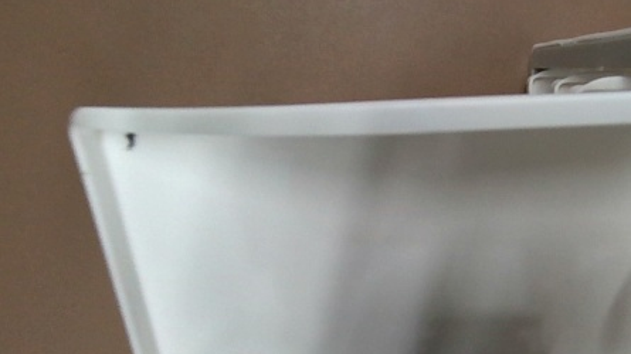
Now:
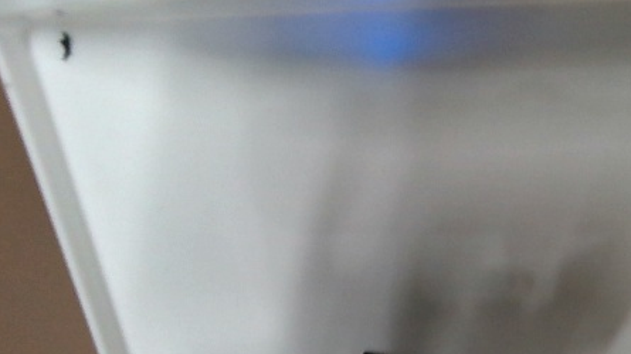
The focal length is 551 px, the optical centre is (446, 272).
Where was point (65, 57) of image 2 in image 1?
[129, 147]
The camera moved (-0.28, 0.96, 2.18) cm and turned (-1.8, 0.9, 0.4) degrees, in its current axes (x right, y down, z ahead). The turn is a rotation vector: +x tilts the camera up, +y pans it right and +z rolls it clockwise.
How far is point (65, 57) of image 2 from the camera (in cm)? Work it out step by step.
Match in image 1: (129, 147)
Lens distortion: small
Without the rotation = (129, 147) rotated by (1.8, -0.9, -0.4) degrees = (114, 130)
Shift in y = 130 - 57 = 73 px
Pixels from centre = 130 - 272 = -142 px
Depth = (focal length * move down - pixels from centre * move ahead) / shift = (551 * 0.96 - (-142) * 2.18) / 73 = (528.96 - (-309.56)) / 73 = 838.52 / 73 = 11.5 cm
